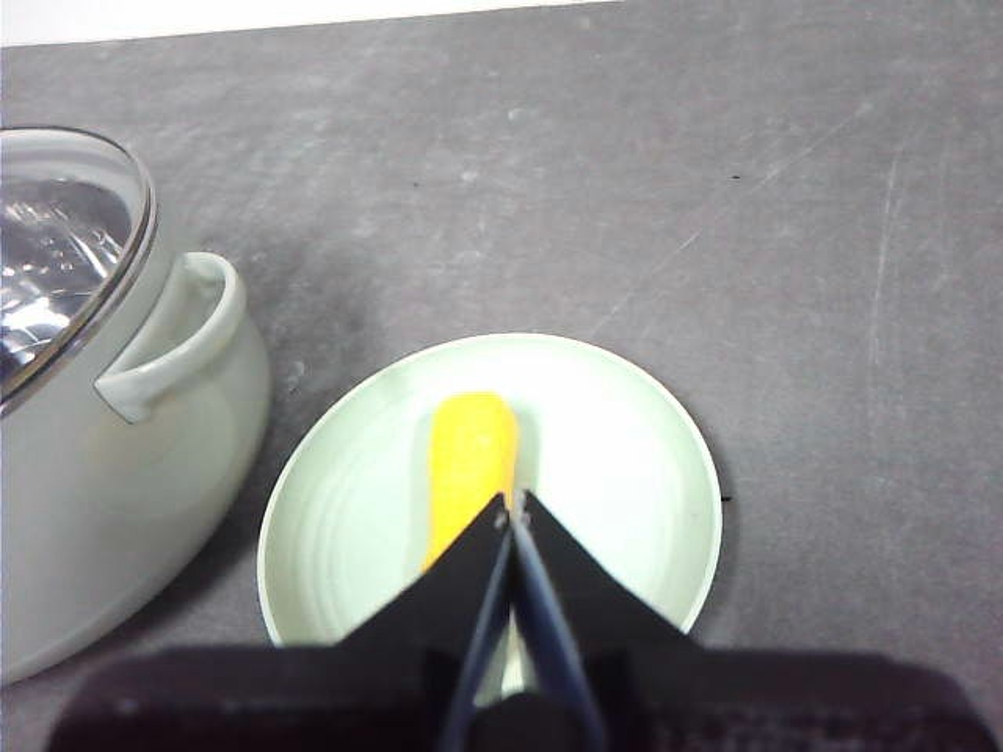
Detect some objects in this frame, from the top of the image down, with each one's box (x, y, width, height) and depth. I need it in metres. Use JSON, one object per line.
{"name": "glass pot lid", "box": [0, 128, 152, 275], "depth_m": 0.368}
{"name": "gray pot", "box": [0, 128, 270, 554], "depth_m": 0.263}
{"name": "light green plate", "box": [257, 334, 464, 310], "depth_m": 0.340}
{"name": "yellow object", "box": [423, 392, 96, 178], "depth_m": 0.313}

